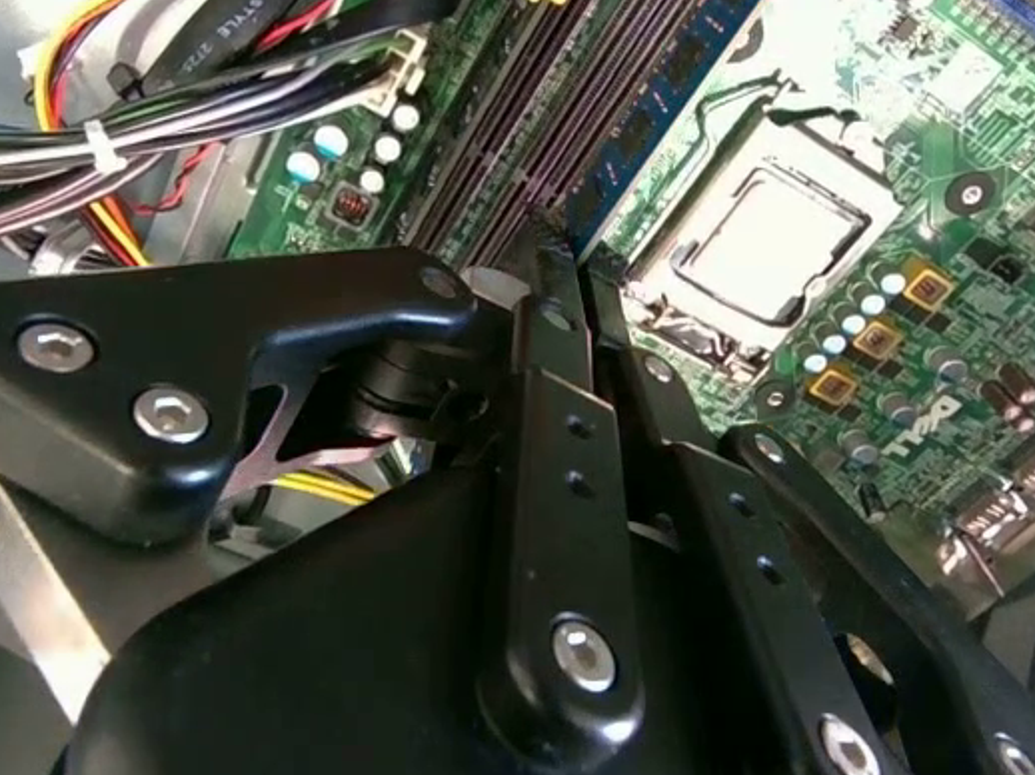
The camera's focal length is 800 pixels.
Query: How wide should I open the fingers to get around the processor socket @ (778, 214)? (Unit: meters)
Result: 0.060
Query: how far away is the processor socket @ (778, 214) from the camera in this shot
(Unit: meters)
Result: 0.195
